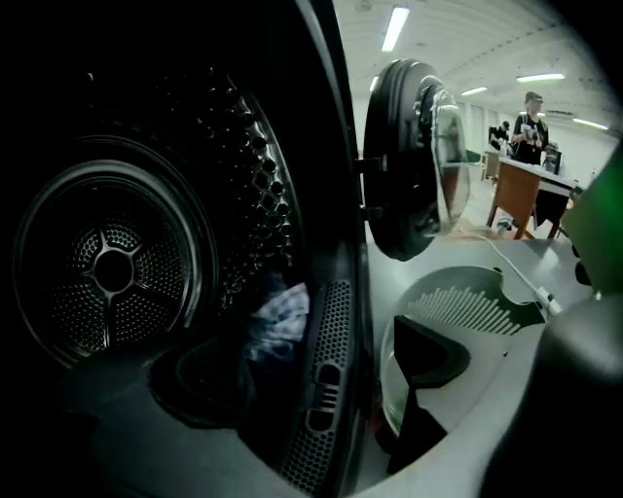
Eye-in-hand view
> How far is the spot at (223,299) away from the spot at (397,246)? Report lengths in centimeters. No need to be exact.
About 49 cm apart.
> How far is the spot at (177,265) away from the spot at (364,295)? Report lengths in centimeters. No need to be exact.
About 47 cm apart.
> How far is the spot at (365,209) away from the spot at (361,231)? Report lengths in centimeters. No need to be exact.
About 3 cm apart.
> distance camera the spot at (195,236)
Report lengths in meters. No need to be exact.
Looks like 0.35 m.
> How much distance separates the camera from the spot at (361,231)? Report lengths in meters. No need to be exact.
I'd estimate 0.21 m.
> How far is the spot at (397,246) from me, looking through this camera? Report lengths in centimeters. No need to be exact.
Close to 25 cm.
